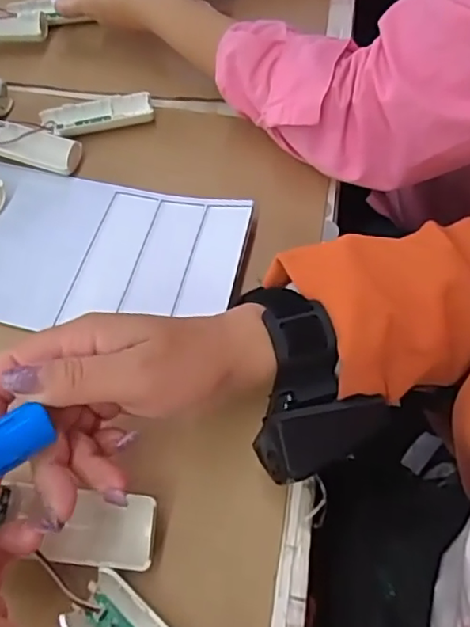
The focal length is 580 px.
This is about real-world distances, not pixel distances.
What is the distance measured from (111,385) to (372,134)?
0.784 ft

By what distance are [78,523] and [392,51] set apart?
13.10 inches

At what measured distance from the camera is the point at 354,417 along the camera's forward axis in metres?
0.33

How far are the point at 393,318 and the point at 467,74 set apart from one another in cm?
15.1

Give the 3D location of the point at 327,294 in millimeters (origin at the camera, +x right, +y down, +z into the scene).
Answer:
(49, -14, 324)

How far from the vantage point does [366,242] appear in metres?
0.35

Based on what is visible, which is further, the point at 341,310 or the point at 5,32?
the point at 5,32

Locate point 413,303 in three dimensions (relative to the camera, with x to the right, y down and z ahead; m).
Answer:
(0.095, -0.009, 0.327)

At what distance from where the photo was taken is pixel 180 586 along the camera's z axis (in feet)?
1.06

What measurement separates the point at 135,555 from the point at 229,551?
51mm

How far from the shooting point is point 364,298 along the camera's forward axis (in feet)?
1.06

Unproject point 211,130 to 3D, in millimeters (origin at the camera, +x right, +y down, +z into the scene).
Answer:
(-21, -159, 476)

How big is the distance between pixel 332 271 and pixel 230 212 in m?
0.11

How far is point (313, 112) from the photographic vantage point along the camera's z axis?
0.38 m

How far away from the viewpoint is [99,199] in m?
0.44

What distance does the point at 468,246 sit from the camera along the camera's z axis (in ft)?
1.19

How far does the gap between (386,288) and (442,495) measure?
14.7 cm

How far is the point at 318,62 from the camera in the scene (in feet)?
1.25

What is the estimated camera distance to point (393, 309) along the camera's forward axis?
1.067ft
